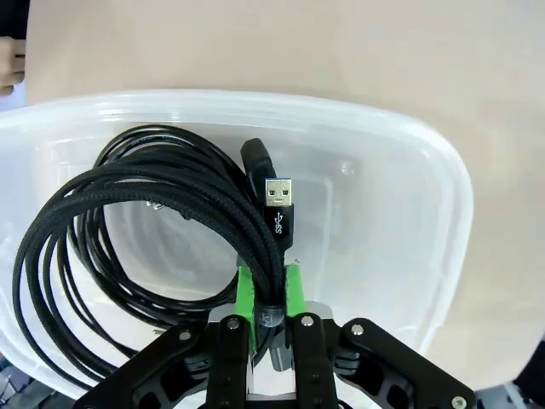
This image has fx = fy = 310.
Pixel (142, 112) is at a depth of 8.5 in.
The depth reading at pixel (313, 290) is 10.0 in.
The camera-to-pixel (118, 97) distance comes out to 8.6 in.
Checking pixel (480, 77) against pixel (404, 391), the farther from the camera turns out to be pixel (480, 77).
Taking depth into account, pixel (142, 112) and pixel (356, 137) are 6.4 in apart.
